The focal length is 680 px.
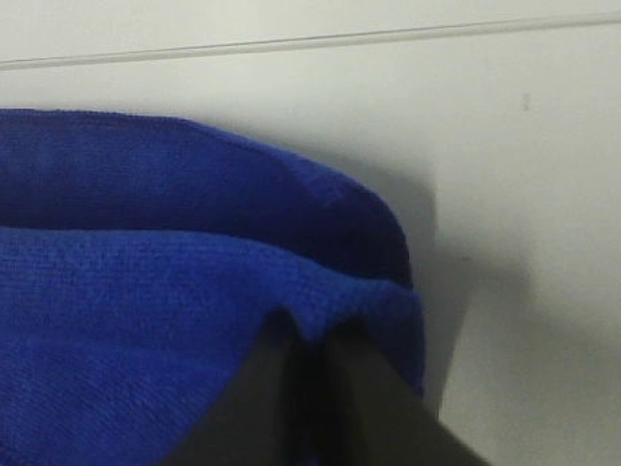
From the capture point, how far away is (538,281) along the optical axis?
0.470ft

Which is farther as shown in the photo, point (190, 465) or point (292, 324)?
point (292, 324)

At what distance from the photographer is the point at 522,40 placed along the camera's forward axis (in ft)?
0.482

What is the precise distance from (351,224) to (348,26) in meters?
0.051

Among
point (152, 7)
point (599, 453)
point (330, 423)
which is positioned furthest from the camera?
point (152, 7)

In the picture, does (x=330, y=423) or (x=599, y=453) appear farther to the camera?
(x=599, y=453)

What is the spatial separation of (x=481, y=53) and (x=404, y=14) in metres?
0.022

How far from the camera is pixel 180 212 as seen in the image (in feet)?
0.559

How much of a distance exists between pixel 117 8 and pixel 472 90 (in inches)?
4.30

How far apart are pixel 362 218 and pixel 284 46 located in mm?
53

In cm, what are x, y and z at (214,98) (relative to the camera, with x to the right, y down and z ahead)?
(-2.6, -3.6, 18.0)

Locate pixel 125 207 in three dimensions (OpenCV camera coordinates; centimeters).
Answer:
(-4.8, -0.7, 17.8)

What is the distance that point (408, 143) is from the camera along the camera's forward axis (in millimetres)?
156

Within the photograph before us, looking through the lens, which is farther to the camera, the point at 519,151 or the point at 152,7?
the point at 152,7

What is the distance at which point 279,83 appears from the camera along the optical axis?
17.2cm

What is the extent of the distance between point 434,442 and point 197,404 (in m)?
0.090

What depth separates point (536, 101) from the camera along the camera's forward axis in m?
0.145

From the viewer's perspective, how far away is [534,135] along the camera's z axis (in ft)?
0.475

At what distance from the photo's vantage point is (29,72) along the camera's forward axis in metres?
0.210

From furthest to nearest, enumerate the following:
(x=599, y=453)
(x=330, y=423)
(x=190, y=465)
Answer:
1. (x=599, y=453)
2. (x=330, y=423)
3. (x=190, y=465)

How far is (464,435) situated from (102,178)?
11.0 centimetres

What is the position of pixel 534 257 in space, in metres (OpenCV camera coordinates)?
(0.047, 0.005, 0.144)

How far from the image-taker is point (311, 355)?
11.1 centimetres
